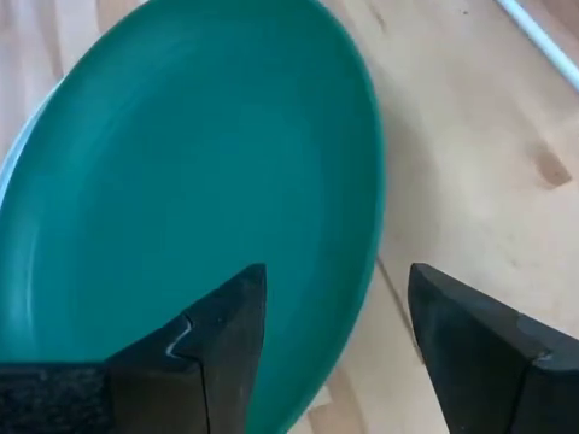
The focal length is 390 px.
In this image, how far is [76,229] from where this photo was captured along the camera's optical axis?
259mm

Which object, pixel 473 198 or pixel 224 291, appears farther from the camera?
pixel 473 198

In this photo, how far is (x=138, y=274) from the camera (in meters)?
0.229

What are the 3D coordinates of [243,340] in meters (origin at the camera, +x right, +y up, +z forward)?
(-0.009, -0.025, 0.079)

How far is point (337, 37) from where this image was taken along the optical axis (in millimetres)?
165

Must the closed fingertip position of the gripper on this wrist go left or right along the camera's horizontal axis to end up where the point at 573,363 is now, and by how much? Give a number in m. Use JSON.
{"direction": "right", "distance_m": 0.024}

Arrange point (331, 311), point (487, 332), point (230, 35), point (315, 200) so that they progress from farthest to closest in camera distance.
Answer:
point (230, 35) > point (315, 200) > point (331, 311) > point (487, 332)

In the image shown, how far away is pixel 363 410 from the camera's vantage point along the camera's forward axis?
16.5 centimetres

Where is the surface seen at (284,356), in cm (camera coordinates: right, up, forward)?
(-0.2, -6.0, 17.0)

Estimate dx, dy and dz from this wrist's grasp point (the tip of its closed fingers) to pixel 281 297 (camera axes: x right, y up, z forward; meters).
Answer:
(-0.021, -0.019, 0.073)

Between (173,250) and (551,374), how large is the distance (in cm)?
19.7

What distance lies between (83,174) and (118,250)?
2.48 inches

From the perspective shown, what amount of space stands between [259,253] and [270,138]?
0.060m

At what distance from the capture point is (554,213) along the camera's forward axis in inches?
5.91

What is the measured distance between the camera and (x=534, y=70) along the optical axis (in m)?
0.166

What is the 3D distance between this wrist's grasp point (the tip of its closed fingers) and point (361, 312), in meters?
0.074

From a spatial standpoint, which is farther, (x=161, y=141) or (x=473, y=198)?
(x=161, y=141)

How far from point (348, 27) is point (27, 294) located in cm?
24.8

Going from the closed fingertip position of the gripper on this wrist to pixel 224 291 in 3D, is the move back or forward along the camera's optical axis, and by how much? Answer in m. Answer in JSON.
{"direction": "back", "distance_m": 0.021}

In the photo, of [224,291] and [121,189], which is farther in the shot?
[121,189]

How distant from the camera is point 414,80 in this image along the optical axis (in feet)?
0.629

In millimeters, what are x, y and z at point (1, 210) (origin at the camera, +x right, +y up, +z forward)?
(-181, 4, 258)

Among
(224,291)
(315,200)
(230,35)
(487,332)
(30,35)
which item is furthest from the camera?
(30,35)

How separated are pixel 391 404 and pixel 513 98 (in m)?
0.143

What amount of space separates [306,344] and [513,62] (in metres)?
0.156

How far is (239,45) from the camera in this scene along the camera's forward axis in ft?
0.702

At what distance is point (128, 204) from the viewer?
0.246 metres
